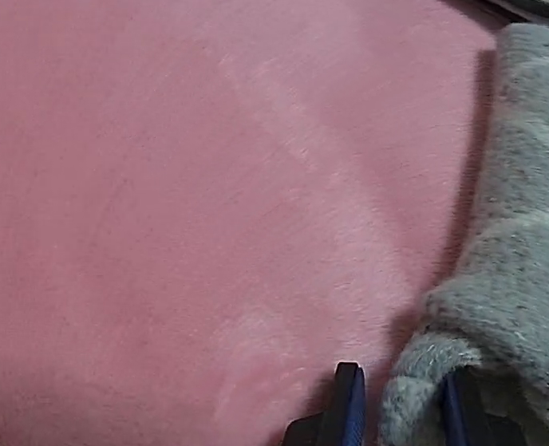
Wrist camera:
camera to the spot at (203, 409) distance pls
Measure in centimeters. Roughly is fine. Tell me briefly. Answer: Its depth is about 11 centimetres.
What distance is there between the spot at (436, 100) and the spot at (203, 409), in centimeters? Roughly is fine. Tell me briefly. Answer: Straight line: 13 centimetres.
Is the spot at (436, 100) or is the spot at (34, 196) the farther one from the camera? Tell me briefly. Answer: The spot at (436, 100), I'd say.
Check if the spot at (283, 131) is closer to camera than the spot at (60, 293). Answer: No
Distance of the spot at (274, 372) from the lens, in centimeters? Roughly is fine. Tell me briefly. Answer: That's 11 centimetres.
